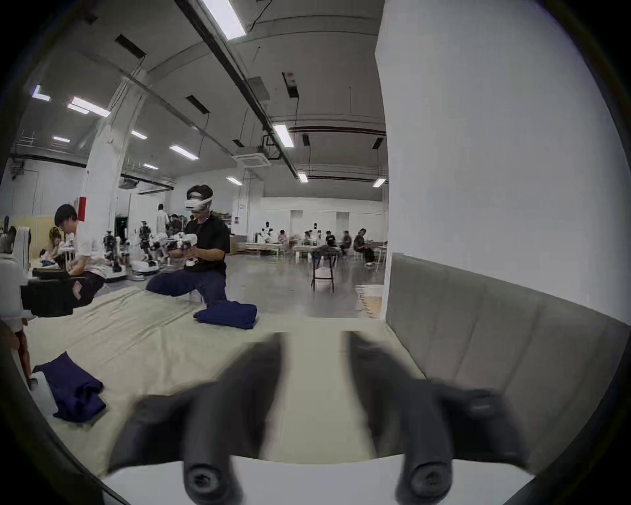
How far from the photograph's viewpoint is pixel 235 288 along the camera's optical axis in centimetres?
307.7

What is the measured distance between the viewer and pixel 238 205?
24.830 ft

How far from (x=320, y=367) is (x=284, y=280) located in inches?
134.61

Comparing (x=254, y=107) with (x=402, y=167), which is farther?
(x=254, y=107)

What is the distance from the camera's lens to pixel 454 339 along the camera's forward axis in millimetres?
380

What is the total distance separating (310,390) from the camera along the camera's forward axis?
451mm

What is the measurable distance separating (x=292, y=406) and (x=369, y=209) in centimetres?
788.1

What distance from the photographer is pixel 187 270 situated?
1300 millimetres

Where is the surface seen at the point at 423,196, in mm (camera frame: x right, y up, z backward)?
(564, 293, -843)

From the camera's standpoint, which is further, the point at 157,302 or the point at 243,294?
the point at 243,294

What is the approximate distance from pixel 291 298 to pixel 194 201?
79.72 inches

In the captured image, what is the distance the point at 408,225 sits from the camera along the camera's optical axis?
103.7 centimetres

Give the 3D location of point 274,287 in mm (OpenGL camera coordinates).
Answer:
(-745, -621, -3311)

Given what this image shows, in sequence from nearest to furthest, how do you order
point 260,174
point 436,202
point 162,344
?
1. point 162,344
2. point 436,202
3. point 260,174

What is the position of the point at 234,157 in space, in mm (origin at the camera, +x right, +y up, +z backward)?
(-2505, 2968, -4977)

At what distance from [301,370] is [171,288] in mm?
1252

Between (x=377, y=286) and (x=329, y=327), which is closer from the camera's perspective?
(x=329, y=327)

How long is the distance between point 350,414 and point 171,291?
146.0 centimetres

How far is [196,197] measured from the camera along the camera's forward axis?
47.36 inches

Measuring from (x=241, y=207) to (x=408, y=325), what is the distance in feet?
26.578

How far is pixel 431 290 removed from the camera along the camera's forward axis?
0.540 metres

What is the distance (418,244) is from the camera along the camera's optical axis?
2.973 ft

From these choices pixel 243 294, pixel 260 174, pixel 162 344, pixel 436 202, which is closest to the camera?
pixel 162 344
